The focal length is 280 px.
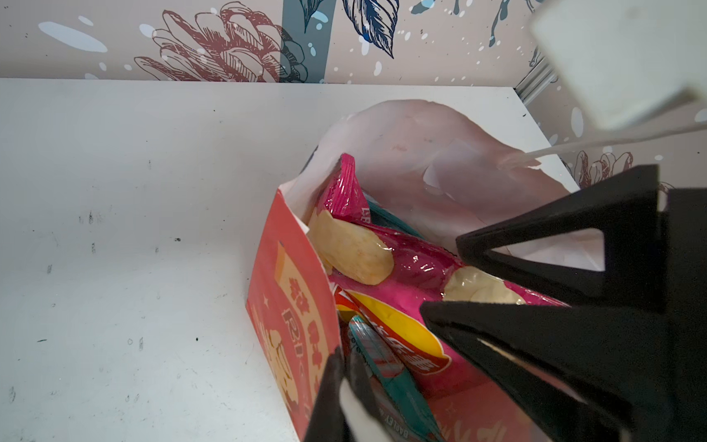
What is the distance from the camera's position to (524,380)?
11.0 centimetres

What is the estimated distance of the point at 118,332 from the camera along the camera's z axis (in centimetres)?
28.5

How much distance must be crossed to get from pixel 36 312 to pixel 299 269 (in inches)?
13.35

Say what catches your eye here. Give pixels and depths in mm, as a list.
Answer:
- pink chip bag (398, 266): 173 mm

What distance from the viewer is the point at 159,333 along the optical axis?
0.968 feet

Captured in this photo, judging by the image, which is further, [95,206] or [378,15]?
[378,15]

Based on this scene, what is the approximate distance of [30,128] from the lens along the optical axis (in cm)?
33.3

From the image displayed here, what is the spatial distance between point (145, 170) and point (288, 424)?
34.1cm

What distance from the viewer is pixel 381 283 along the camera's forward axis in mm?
178

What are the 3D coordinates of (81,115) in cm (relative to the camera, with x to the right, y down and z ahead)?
(-37.3, -13.4, 35.9)

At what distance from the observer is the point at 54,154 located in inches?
12.99

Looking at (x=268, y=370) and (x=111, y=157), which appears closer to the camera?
(x=268, y=370)

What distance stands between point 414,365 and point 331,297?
160 mm

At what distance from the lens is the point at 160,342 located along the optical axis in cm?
29.2

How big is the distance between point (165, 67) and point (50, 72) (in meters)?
0.15

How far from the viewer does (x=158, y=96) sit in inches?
15.98

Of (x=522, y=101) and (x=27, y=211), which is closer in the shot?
(x=27, y=211)

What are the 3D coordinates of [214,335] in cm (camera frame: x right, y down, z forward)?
(-15.6, 11.9, 31.0)
